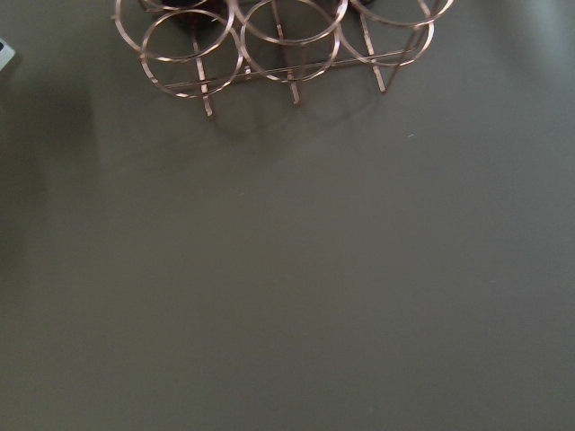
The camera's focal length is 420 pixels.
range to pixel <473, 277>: 403 millimetres
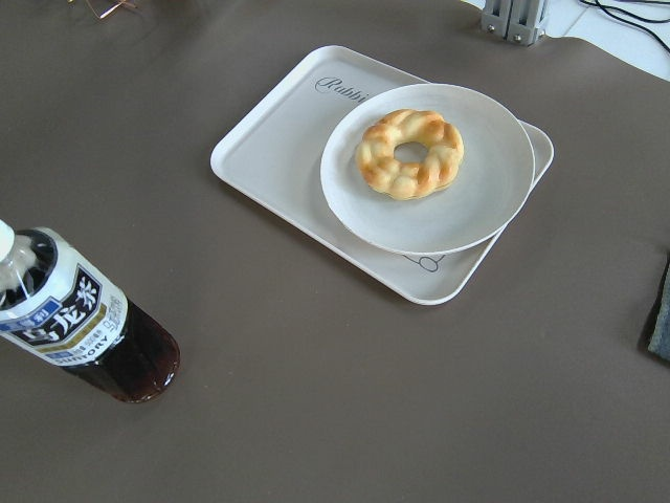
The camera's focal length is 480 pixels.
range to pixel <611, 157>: 464 millimetres
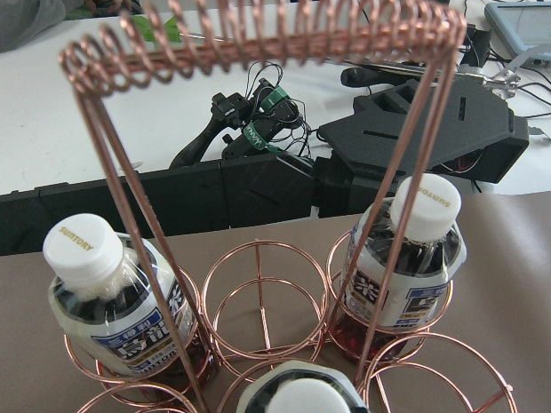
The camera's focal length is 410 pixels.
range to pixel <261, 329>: 382 millimetres
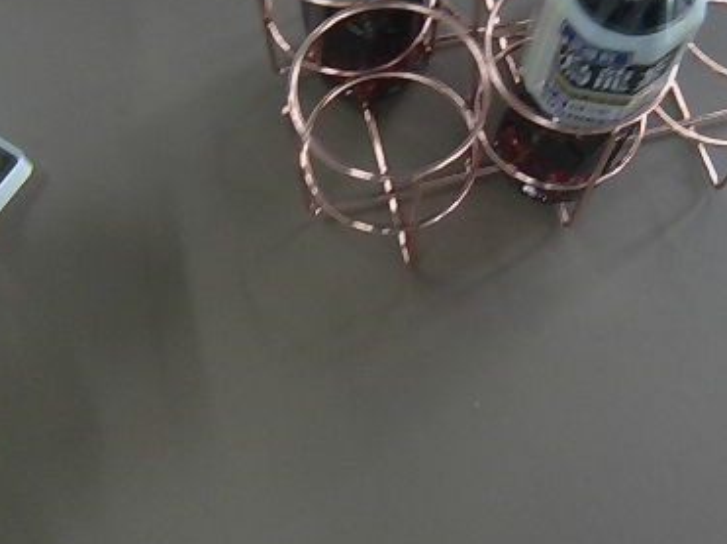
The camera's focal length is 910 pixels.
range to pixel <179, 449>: 462 millimetres
